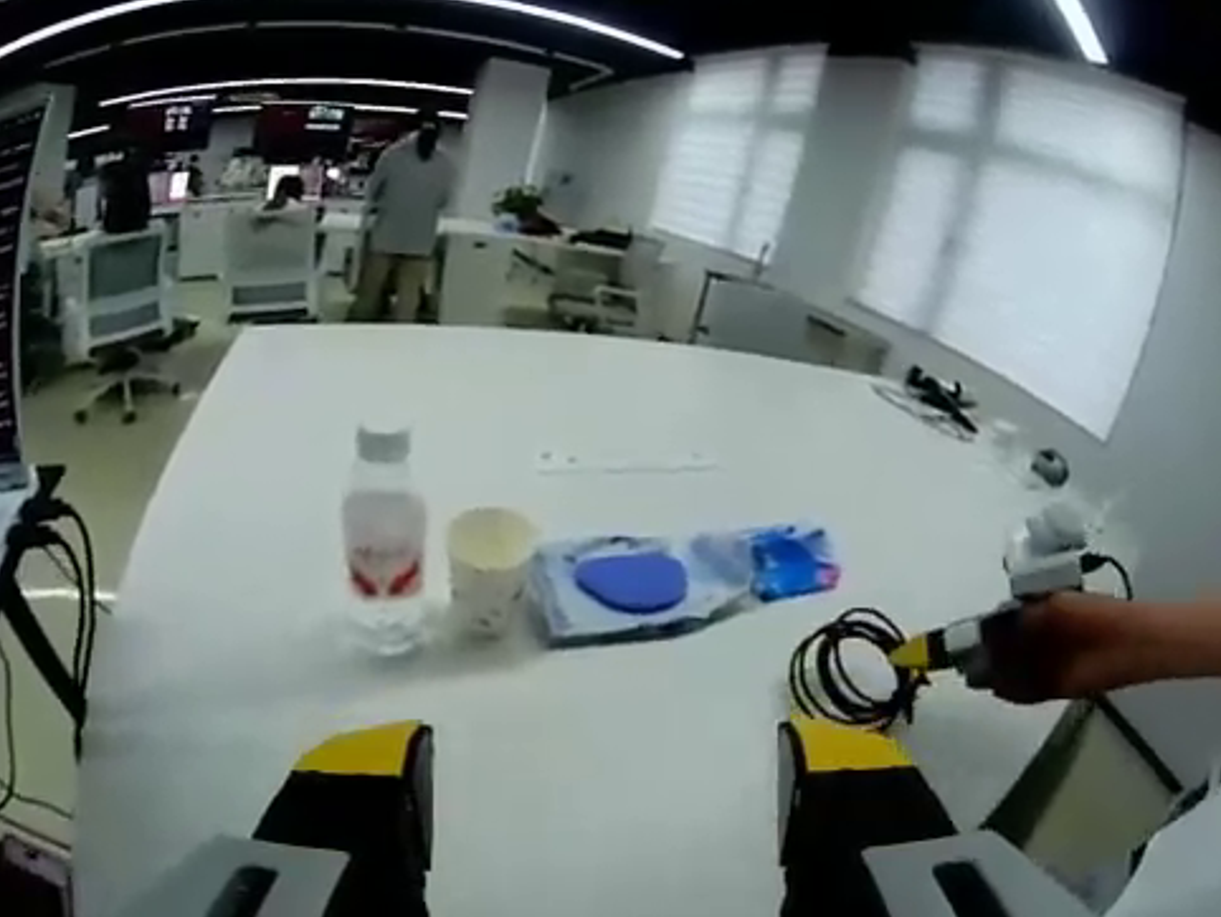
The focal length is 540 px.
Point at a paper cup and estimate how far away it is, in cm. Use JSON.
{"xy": [490, 540], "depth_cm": 38.8}
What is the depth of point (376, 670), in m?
0.353
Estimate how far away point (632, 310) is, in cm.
318.1
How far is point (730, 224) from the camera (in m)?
3.612
